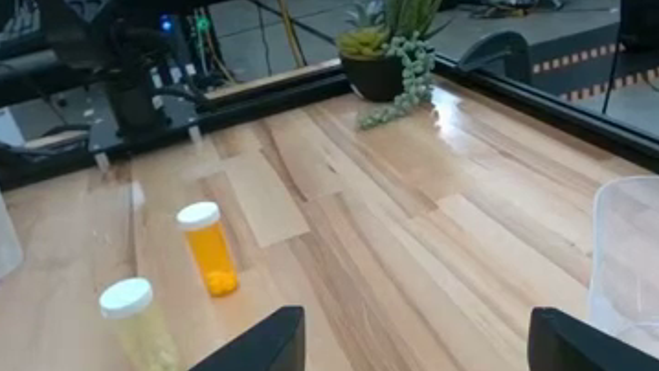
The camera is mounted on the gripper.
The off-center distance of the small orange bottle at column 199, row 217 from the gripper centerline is 5 inches to the left.
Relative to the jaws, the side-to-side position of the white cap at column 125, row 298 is 5 inches to the left.
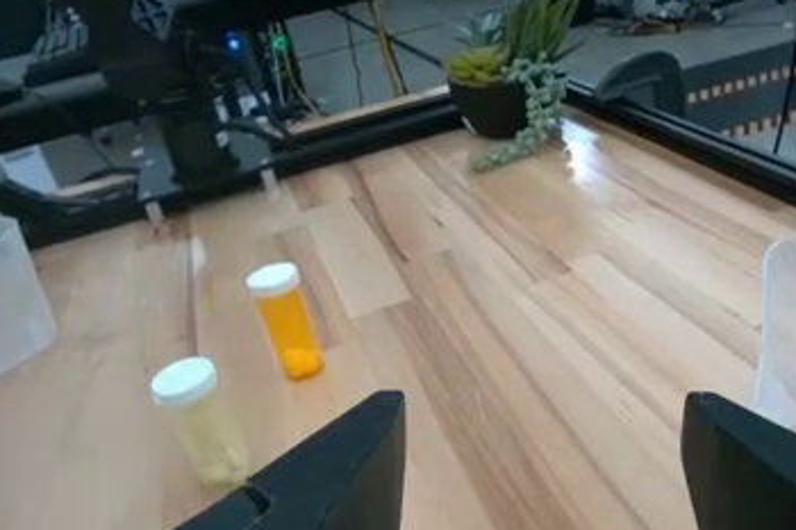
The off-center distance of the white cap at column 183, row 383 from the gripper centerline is 5 inches to the left.
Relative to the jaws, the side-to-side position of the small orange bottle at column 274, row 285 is 5 inches to the left.
